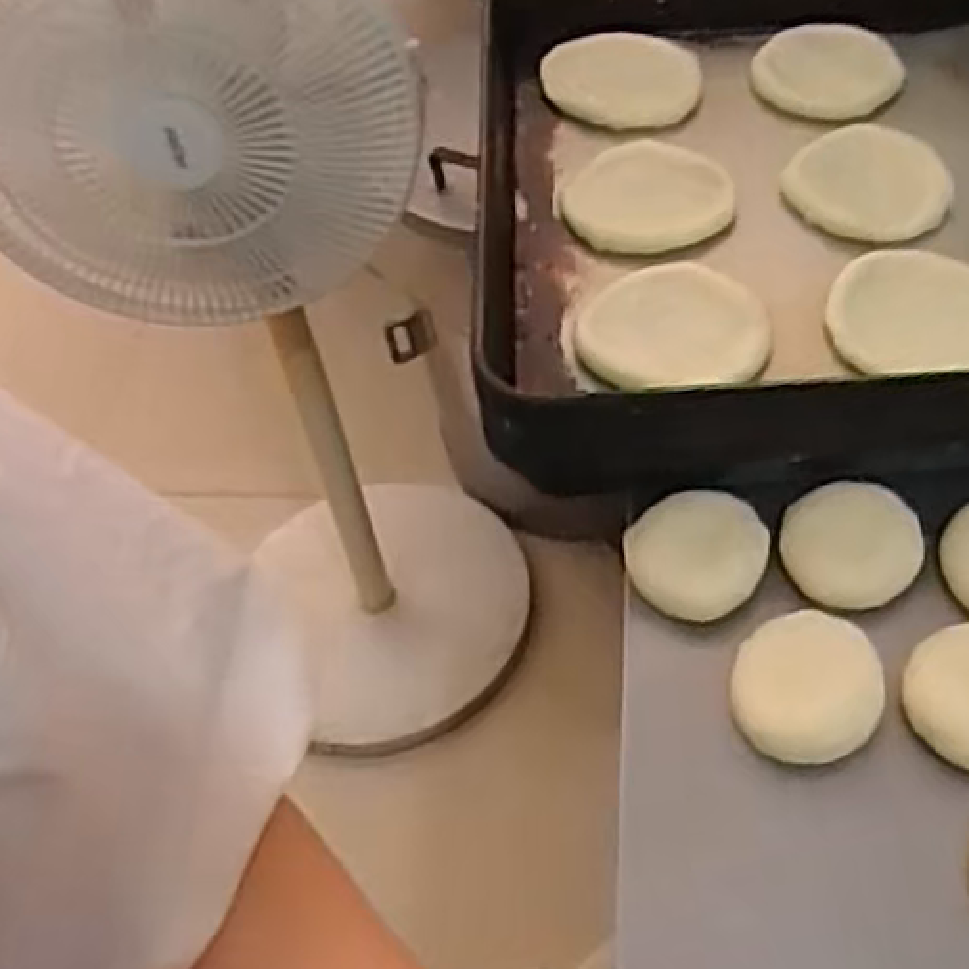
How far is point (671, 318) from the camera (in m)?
0.65
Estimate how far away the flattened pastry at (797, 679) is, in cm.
56.5
